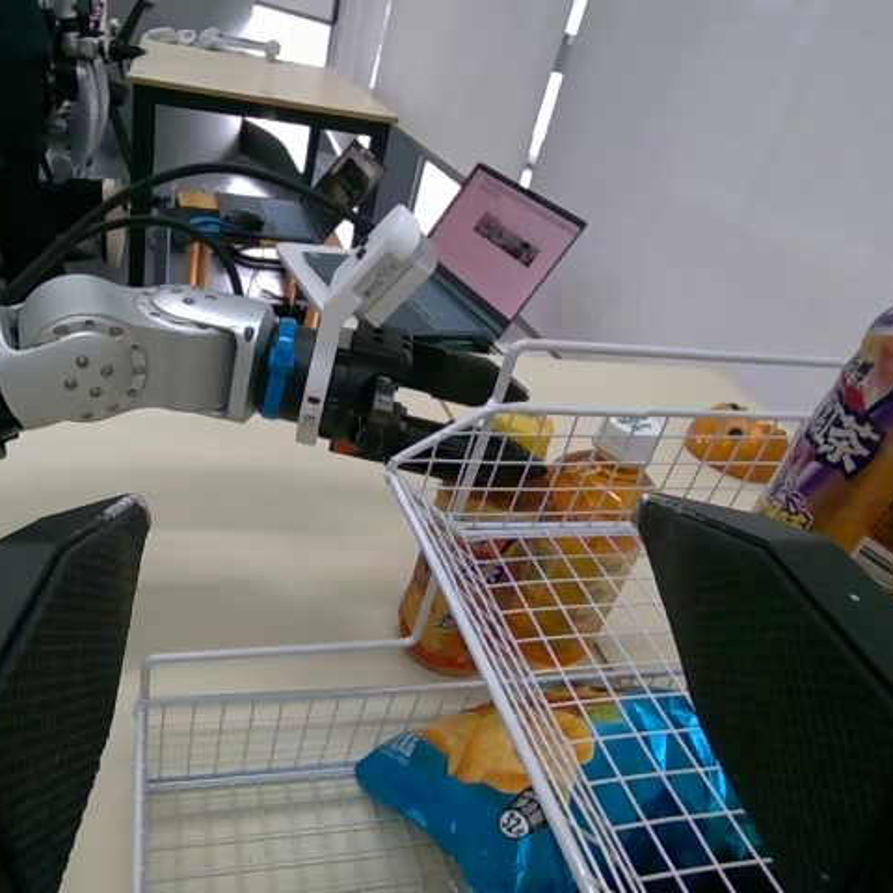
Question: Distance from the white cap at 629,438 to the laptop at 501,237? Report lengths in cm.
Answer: Around 96 centimeters, point to point.

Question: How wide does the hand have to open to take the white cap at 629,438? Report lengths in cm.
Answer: Maybe 3 centimeters.

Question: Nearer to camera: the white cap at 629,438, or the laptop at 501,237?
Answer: The white cap is closer.

